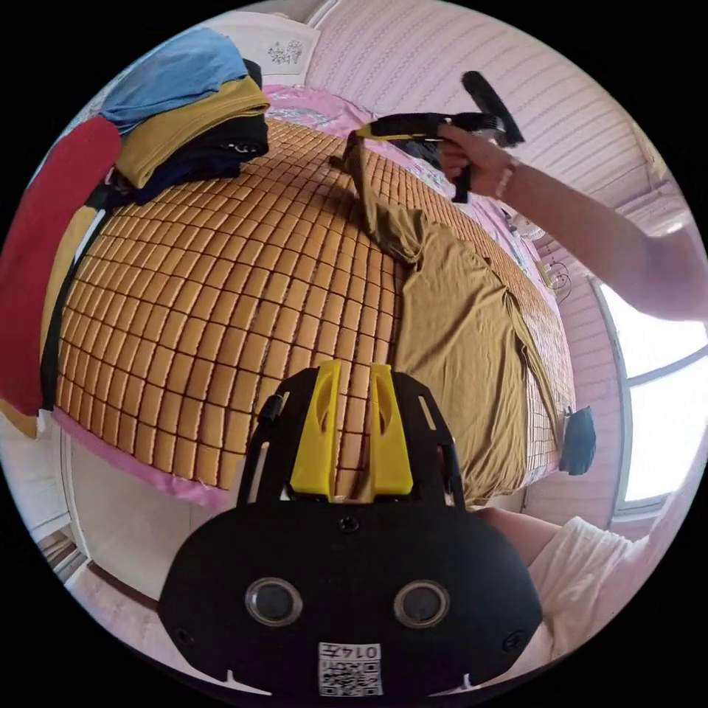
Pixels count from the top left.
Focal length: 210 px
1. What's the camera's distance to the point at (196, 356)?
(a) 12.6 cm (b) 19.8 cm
(b)
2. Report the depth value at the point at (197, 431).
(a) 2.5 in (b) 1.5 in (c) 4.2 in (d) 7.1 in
(d)
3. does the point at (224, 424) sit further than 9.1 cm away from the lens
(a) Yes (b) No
(a)
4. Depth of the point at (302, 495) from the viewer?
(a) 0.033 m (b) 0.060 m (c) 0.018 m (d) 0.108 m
(b)
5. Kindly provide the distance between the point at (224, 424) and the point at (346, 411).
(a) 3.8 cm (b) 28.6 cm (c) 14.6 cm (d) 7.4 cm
(c)
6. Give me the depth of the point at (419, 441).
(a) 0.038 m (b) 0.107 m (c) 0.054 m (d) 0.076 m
(d)
